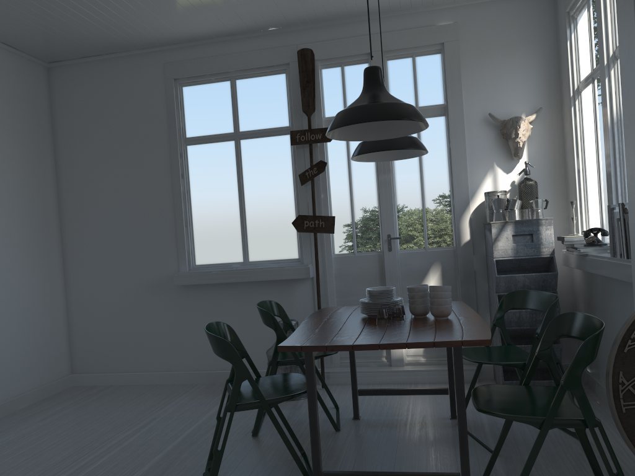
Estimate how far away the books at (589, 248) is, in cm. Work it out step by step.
Edges: (570, 248), (609, 247)
True size ≈ 30.0 cm
Apparent size = sqrt((609 - 570)^2 + (248 - 247)^2) = 39 px
Focal length ≈ 550 px
Depth = focal length * true size / apparent size = 550 * 30.0 / 39 = 423.1 cm
